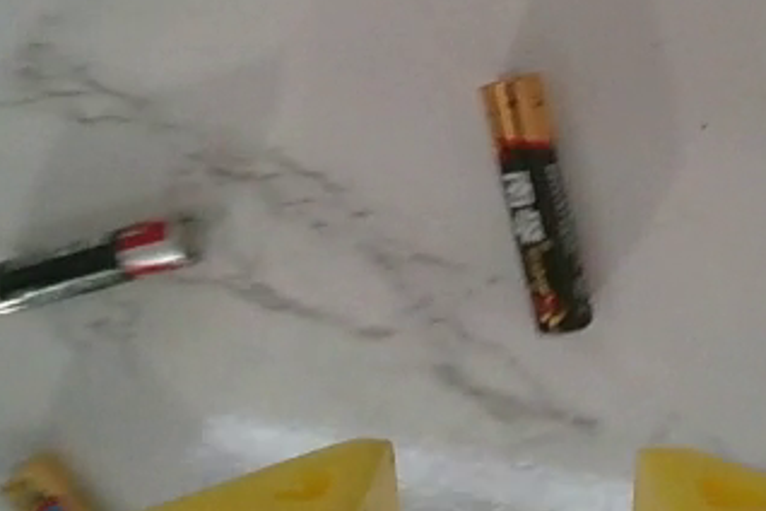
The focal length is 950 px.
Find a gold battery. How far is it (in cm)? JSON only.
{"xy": [42, 490], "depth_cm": 17.8}
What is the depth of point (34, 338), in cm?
18.3
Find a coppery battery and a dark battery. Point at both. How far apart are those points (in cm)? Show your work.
Coppery battery: at (519, 114), depth ≈ 15.3 cm
Dark battery: at (155, 247), depth ≈ 16.6 cm
Gap across the image ≈ 6.8 cm
Depth gap = 16.6 - 15.3 = 1.3 cm
Total distance = √(gap across the image² + depth gap²) = √(6.8² + 1.3²) = 6.9 cm
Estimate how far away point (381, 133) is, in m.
0.166
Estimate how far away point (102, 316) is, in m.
0.180
